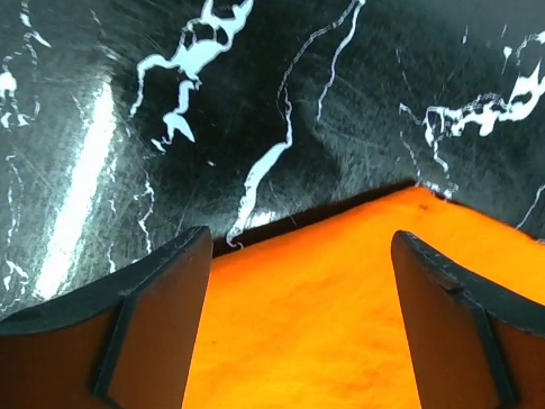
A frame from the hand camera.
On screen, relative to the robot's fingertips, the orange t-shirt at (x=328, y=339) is lower.
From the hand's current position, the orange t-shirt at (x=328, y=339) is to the right.
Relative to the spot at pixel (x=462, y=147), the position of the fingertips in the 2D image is lower.
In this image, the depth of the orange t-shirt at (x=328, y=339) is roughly 8.2 inches.
